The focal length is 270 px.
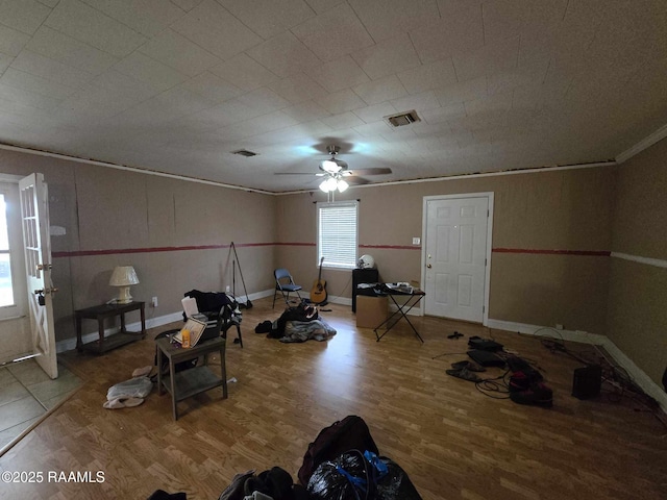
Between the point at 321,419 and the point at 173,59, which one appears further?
the point at 321,419

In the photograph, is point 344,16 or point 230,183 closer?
point 344,16

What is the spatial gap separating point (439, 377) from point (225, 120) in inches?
127

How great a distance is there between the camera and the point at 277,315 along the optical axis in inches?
194

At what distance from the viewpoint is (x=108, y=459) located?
1754 millimetres

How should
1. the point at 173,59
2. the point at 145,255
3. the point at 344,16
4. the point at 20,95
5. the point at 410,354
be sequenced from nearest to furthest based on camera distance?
the point at 344,16
the point at 173,59
the point at 20,95
the point at 410,354
the point at 145,255

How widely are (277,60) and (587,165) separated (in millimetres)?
4270

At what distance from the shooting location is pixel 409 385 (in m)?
2.66

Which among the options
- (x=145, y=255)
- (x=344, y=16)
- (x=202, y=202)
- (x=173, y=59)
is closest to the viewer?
(x=344, y=16)

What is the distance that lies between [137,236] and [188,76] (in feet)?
10.7

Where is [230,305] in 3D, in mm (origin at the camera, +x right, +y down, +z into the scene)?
(-1394, 757, 3637)

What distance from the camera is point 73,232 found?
11.1ft

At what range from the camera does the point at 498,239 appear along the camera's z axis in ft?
13.8

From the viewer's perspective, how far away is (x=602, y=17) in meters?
1.15

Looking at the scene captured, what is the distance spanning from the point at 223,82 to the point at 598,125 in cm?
307

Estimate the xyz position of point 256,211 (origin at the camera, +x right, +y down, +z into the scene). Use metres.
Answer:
(-1.72, -0.85, 6.00)

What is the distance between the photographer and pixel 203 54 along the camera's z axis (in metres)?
1.44

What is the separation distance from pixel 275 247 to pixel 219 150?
11.9 ft

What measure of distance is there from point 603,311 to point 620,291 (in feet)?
1.82

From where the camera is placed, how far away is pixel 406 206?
16.1 ft

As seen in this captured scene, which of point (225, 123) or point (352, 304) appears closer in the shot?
point (225, 123)

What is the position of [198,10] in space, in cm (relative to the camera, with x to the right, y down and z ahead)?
(-58, -102, 114)

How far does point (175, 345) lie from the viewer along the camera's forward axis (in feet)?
7.54
